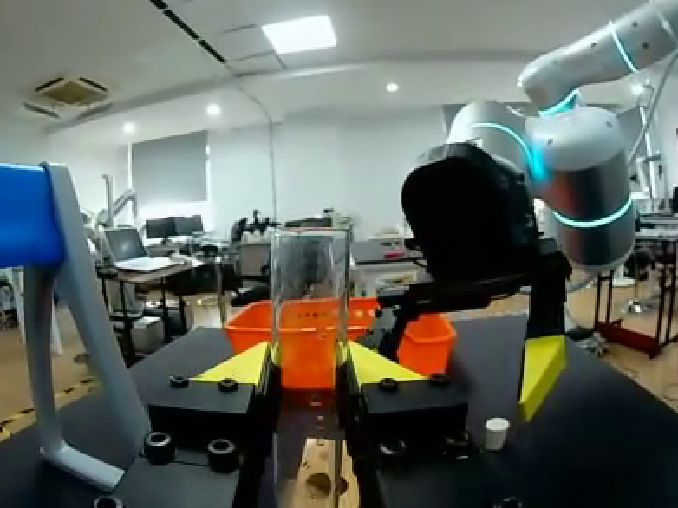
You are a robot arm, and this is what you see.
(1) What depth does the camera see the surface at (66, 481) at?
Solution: about 21.3 centimeters
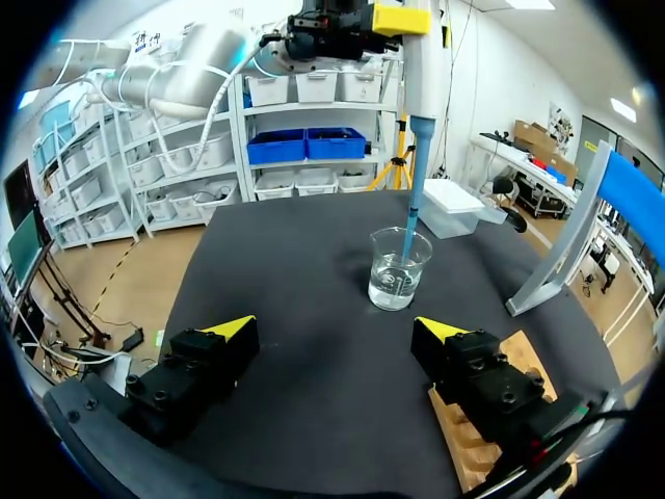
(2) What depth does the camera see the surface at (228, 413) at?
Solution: about 14.3 centimeters
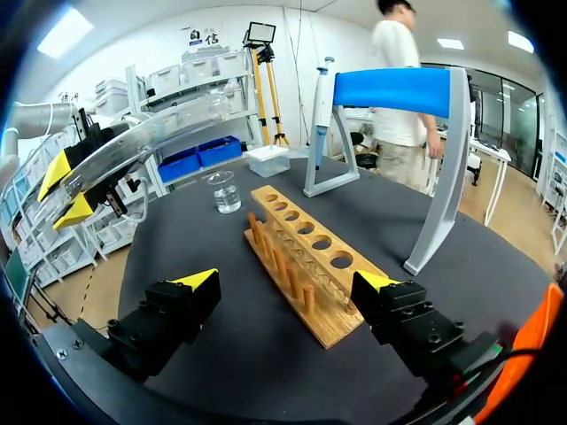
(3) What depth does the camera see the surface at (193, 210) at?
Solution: about 46.7 centimeters
